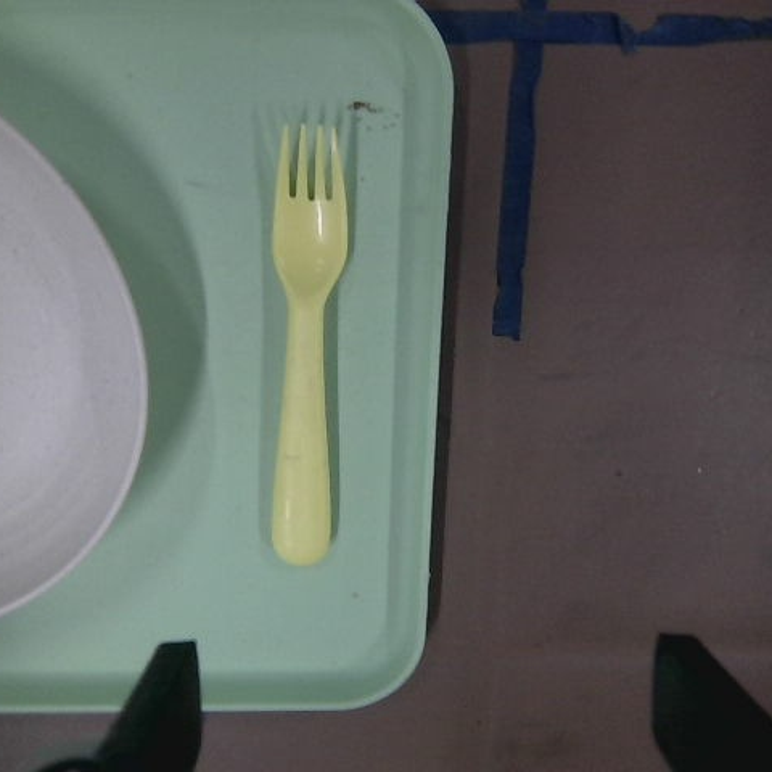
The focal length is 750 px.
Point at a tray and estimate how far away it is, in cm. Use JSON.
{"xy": [380, 645], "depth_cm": 30.3}
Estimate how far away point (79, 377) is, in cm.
26.4
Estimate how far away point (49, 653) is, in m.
0.299
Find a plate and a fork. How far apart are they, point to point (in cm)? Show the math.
Plate: at (12, 402), depth ~ 26.6 cm
Fork: at (304, 386), depth ~ 26.9 cm
Difference across the image ~ 10.4 cm
Depth difference = 26.9 - 26.6 = 0.3 cm
Total distance = sqrt(difference across the image**2 + depth difference**2) = sqrt(10.4**2 + 0.3**2) = 10.4 cm
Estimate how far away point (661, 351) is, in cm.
27.2
